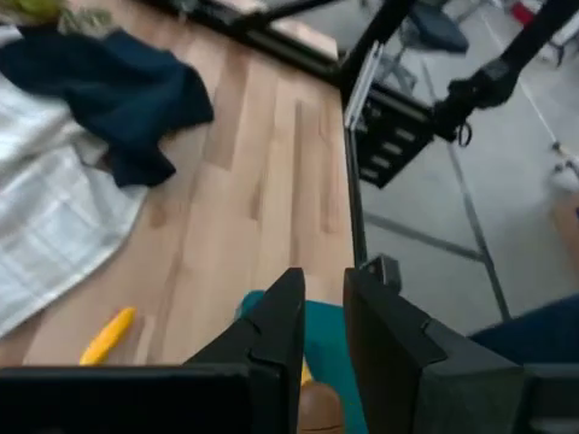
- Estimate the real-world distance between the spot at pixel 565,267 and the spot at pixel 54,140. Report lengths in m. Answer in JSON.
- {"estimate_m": 3.160}
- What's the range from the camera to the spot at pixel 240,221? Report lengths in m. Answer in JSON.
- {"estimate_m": 0.471}
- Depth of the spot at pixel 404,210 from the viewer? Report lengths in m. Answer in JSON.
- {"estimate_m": 2.182}
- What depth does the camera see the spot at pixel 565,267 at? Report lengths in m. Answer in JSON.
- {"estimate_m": 2.666}
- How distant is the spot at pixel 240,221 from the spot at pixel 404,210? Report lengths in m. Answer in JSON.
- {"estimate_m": 1.850}
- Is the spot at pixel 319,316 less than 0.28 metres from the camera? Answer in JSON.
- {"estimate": false}
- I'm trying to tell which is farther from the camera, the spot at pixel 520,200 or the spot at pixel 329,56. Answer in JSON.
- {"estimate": "spot at pixel 520,200"}
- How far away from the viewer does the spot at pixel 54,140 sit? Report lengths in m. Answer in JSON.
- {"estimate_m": 0.393}
